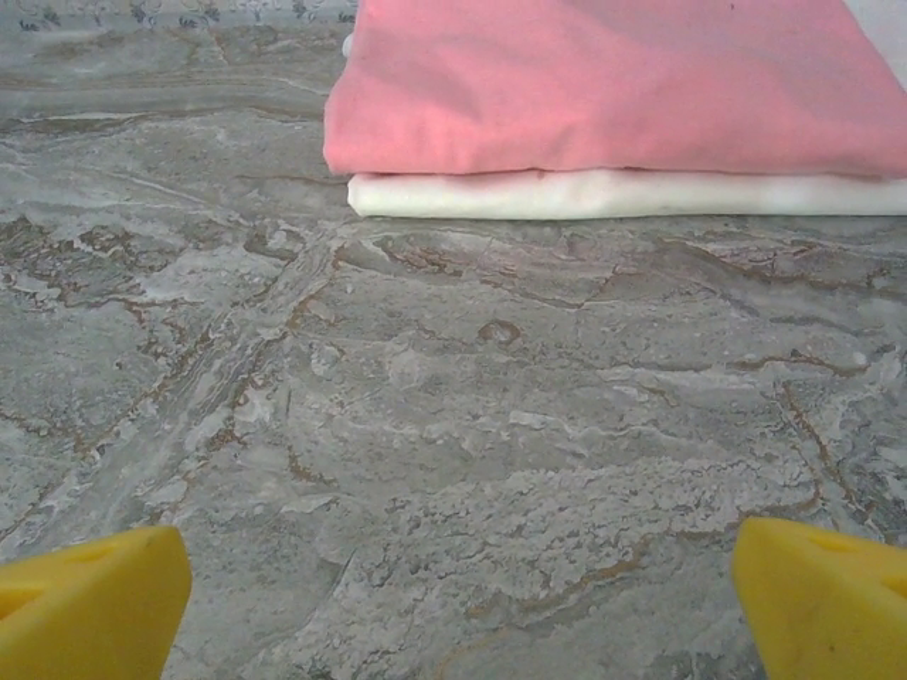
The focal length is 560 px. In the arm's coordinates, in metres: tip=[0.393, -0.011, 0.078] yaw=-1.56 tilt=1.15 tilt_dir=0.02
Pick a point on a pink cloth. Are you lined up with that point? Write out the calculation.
Pink cloth: pixel (455, 85)
Where the gripper would land, going straight down: (467, 635)
Offset right in the image ≈ 0.001 m
Offset up in the image ≈ 0.192 m
Image right, in the arm's axes = (cos(yaw), sin(yaw)) = (cos(-1.56), sin(-1.56)) = (0.011, -1.000)
Image up, in the arm's axes = (-sin(yaw), cos(yaw)) = (1.000, 0.011)
Move = offset right × image right + offset up × image up = 0.001 × (0.011, -1.000) + 0.192 × (1.000, 0.011) = (0.192, 0.001) m
New position = tip + move = (0.393, -0.011) + (0.192, 0.001) = (0.585, -0.010) m
Length of the move = √(0.192² + 0.001²) = 0.192 m
Lined up (within 0.02 m)? 0.192 ≥ 0.02, so no
